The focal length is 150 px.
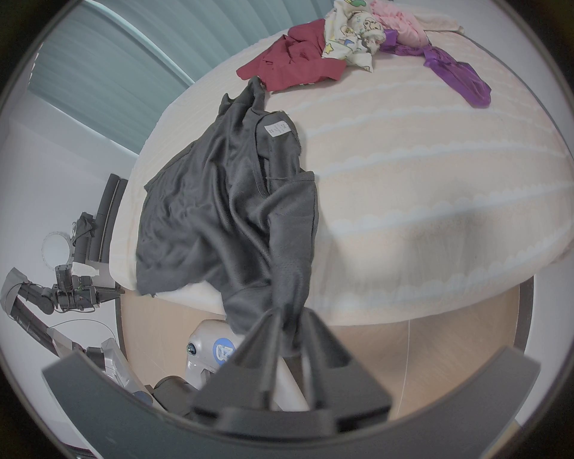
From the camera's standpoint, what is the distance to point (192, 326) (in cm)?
78.7

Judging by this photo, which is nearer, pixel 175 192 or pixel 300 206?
pixel 300 206

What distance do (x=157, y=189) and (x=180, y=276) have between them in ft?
1.062

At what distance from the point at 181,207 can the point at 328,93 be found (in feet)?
1.146

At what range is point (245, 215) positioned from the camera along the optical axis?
0.622 ft

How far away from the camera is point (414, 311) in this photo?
0.111 m

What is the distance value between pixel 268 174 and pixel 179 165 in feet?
1.014

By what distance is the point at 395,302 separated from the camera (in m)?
0.120

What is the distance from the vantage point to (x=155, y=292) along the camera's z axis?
0.265 metres

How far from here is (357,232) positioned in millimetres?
149

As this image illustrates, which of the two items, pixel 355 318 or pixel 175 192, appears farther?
pixel 175 192

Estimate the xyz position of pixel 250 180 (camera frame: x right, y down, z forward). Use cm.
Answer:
(-5.0, -6.8, 20.7)

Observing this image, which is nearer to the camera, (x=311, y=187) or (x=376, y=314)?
(x=376, y=314)

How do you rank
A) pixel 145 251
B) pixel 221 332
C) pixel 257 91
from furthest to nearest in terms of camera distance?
pixel 221 332, pixel 145 251, pixel 257 91

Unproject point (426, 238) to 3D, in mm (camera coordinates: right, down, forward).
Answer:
(136, 8, 119)

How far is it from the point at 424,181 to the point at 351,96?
185 millimetres

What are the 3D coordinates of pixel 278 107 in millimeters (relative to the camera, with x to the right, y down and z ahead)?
(-16, -238, 252)

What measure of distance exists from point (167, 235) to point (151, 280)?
0.121 meters

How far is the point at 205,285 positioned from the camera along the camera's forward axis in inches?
8.38

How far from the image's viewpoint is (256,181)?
0.675 feet

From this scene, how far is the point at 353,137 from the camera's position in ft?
0.579

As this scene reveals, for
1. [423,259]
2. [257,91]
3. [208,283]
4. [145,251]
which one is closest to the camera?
[423,259]

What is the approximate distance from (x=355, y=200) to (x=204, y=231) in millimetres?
197
